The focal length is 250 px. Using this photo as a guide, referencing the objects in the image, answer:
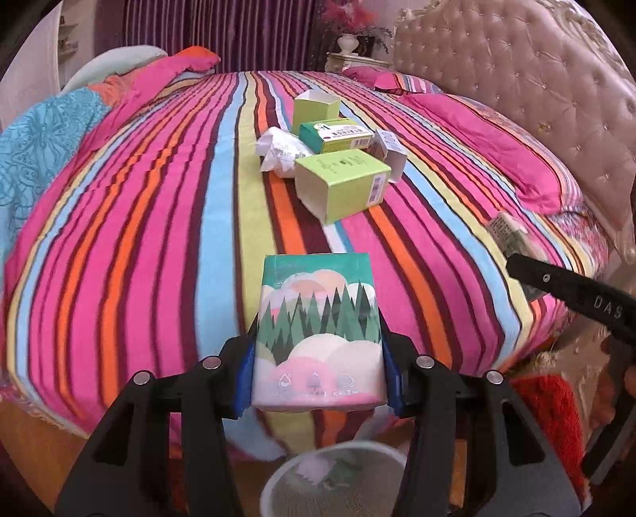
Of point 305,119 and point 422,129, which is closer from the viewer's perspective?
point 305,119

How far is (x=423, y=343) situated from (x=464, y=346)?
45 mm

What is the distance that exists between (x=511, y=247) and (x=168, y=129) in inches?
22.63

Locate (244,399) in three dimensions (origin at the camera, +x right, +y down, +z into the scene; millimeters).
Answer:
(-24, 47, 69)

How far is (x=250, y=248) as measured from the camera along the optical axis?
20.8cm

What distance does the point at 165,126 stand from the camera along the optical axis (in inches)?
15.74

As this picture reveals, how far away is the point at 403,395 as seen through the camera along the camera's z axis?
0.209 ft

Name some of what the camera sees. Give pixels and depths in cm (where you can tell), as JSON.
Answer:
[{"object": "pink pillow", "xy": [496, 139], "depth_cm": 48.3}, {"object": "open lime box", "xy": [315, 107], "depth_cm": 29.3}, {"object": "striped bed", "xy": [158, 238], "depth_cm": 20.3}, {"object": "large lime box", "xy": [343, 184], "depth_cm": 21.2}, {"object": "white mesh waste bin", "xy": [338, 477]}, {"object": "white box", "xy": [392, 149], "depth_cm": 27.5}]

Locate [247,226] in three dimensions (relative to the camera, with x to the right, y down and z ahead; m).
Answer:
(-0.067, -0.032, 0.225)

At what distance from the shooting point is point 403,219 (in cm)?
25.9

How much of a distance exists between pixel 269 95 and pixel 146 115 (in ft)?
1.19

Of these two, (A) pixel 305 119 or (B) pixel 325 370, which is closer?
(B) pixel 325 370

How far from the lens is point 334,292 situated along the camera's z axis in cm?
10.0

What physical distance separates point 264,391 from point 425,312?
0.512 feet

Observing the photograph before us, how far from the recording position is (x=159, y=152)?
1.033 feet

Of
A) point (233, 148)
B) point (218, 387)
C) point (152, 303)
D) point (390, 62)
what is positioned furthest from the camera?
point (390, 62)

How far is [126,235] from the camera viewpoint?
200 millimetres

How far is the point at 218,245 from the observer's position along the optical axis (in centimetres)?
20.6
